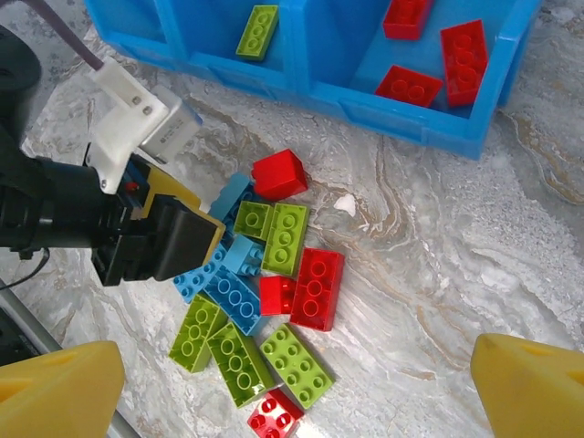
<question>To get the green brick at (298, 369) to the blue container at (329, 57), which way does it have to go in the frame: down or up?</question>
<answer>up</answer>
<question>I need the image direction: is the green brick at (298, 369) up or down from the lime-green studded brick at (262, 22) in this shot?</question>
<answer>down</answer>
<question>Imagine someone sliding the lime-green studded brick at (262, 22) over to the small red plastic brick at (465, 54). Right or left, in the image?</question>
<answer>right</answer>
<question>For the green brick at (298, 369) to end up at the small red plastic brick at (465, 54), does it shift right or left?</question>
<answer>right</answer>
